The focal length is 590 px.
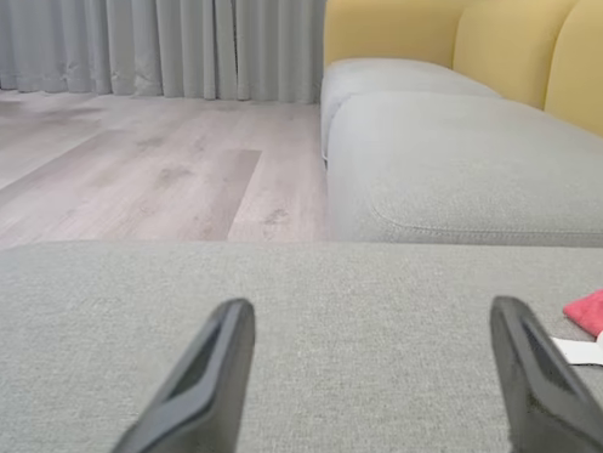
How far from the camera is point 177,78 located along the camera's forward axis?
149.01 inches

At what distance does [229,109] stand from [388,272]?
312.1 centimetres

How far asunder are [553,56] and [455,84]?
0.350 meters

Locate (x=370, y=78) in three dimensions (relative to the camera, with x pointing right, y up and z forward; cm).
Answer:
(23.0, 48.4, 197.7)

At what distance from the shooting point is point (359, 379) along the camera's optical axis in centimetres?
30.4

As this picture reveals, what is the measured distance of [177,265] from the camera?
458 millimetres

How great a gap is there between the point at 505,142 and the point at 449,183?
28.1 cm

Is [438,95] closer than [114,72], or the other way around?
[438,95]

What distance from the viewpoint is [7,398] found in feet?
0.991

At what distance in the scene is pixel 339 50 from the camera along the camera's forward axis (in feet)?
9.605

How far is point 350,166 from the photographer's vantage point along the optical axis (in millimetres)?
1023

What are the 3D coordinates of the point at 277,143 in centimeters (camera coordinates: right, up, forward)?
(-9.8, 35.3, 263.2)

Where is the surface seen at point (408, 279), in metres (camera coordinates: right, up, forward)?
(0.077, -0.039, 0.423)

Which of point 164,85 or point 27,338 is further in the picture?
point 164,85

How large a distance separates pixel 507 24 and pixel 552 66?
44.3 cm

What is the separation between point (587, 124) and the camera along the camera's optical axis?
138.0cm

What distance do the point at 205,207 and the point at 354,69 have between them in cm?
84.0

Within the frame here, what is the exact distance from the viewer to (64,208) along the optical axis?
1768 millimetres

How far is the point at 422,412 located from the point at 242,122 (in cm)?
291.1

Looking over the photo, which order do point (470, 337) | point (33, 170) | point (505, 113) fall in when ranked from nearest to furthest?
1. point (470, 337)
2. point (505, 113)
3. point (33, 170)

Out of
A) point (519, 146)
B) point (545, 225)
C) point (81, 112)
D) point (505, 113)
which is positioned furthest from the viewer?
point (81, 112)

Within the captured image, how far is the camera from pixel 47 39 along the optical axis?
371.7 cm

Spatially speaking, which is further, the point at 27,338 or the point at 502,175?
the point at 502,175
